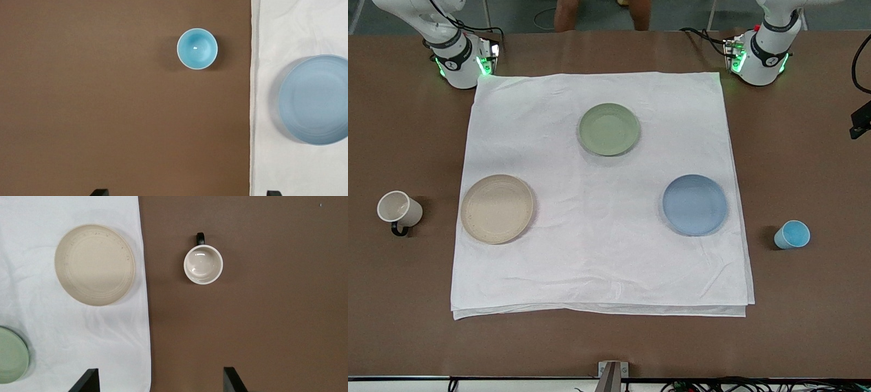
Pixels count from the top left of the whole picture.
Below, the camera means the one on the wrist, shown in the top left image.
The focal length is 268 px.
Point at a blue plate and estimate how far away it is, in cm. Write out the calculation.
Location: (324, 98)
Edge pixels: (302, 61), (343, 138)
Size in pixels = √((343 - 302)² + (138 - 61)²) = 87 px
True size ≈ 19.6 cm
Distance from the camera = focal length · true size / size in pixels = 268 · 19.6 / 87 = 60.4 cm
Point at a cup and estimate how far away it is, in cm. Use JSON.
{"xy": [196, 49], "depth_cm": 57.7}
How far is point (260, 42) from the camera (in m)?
0.576
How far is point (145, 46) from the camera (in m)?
0.585
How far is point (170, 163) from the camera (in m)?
0.630
